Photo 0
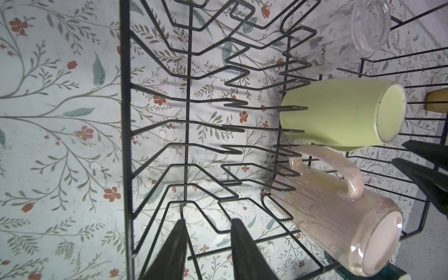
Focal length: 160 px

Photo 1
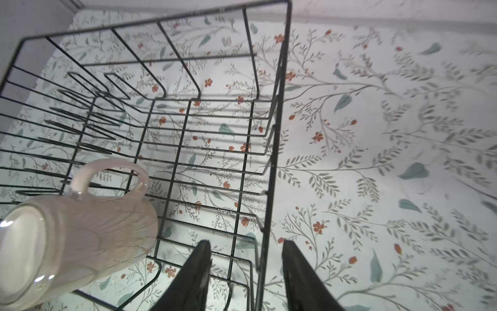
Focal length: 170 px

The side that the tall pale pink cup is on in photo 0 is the right.
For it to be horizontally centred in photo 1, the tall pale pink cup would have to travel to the right.
